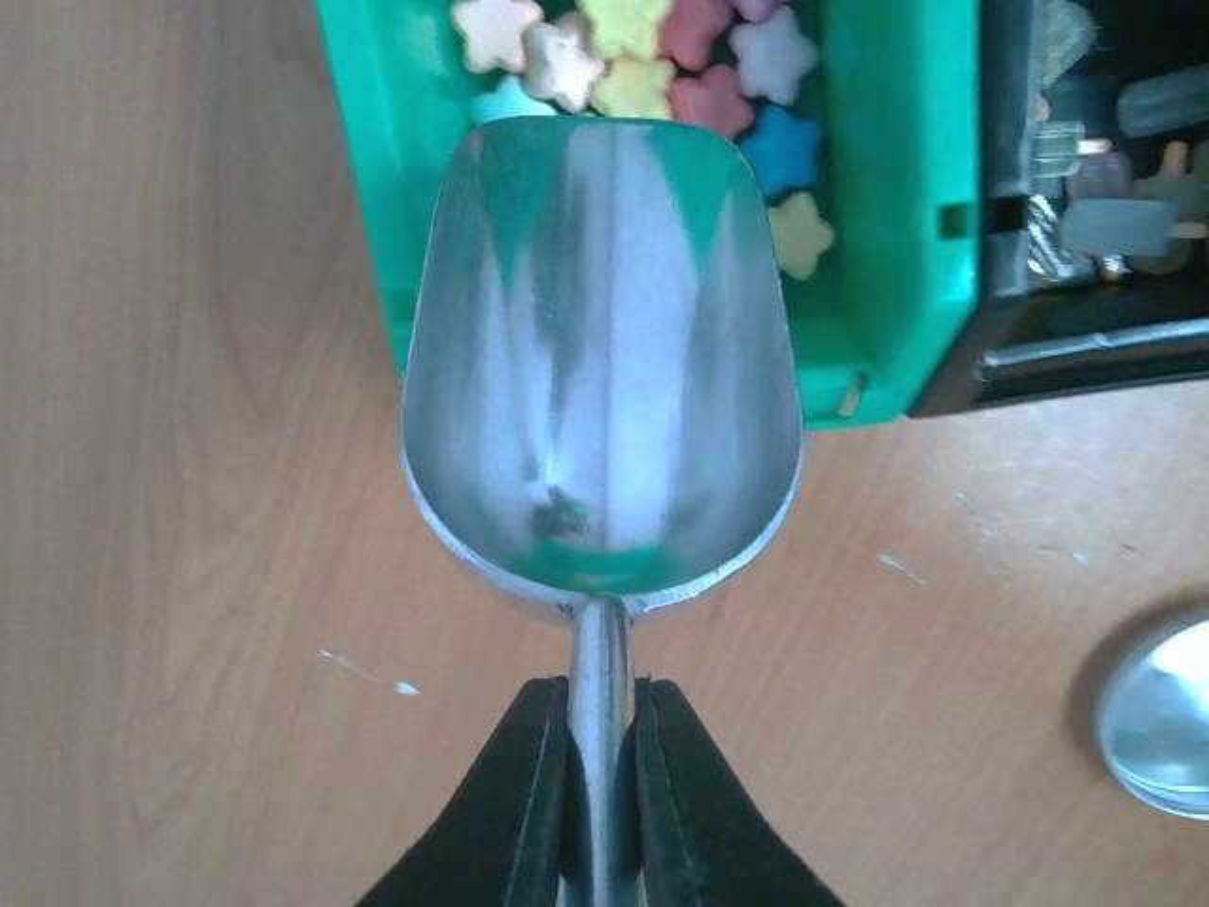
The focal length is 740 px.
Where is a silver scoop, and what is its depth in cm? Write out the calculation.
Pixel: (601, 410)
Edges: (422, 511), (786, 511)
Size in the image = 786 − 422 = 364 px
Actual size ≈ 4.9 cm
Distance = focal length × actual size / size in the image = 740 × 4.9 / 364 = 10.0 cm
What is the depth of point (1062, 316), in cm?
20.0
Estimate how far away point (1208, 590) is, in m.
0.251
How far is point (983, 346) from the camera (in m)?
0.168
